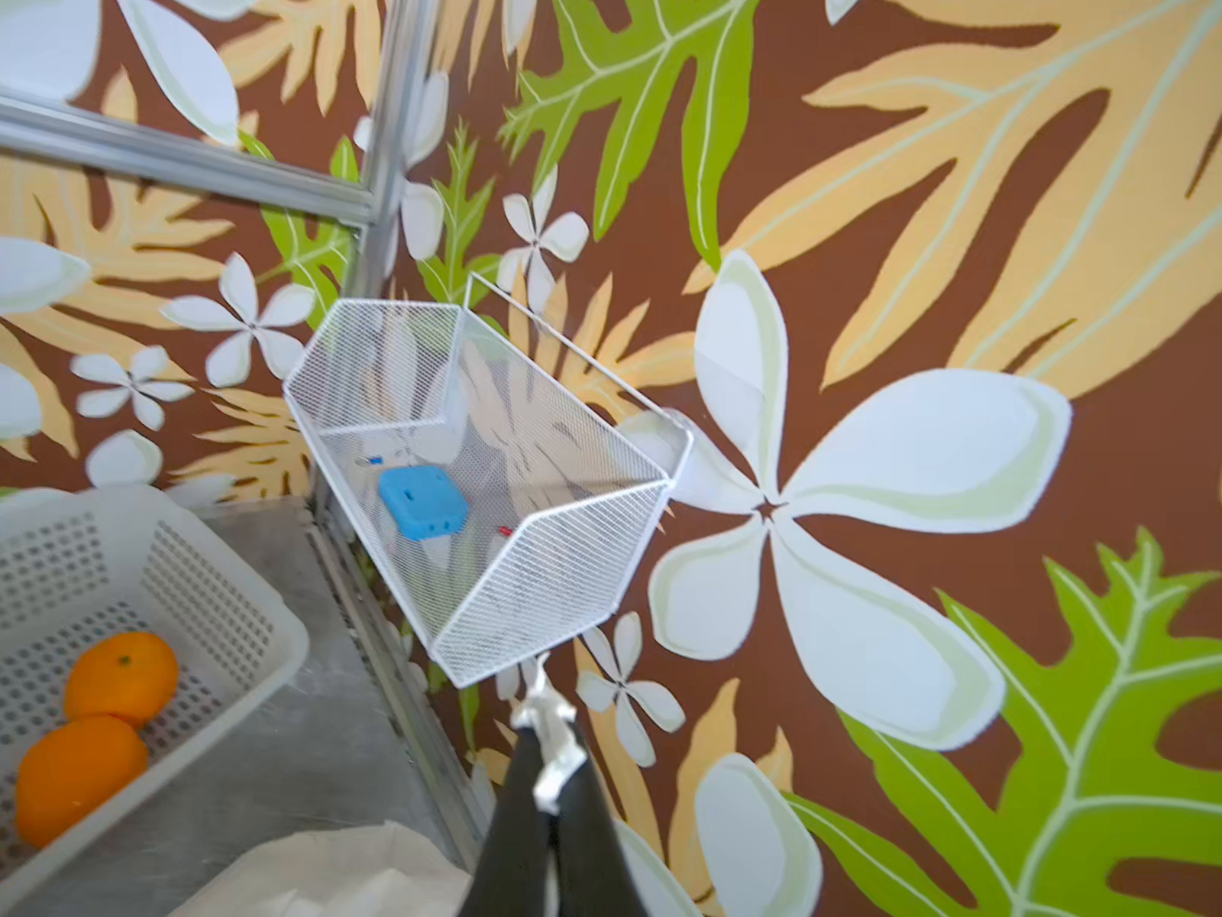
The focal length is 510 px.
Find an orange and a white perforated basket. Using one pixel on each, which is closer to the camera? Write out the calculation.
Orange: pixel (87, 759), depth ≈ 36.7 cm
White perforated basket: pixel (413, 387), depth ≈ 48.0 cm
Depths: 36.7 < 48.0
Answer: orange
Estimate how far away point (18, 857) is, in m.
0.359
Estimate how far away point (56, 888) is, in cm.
35.6
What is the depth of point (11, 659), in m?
0.442
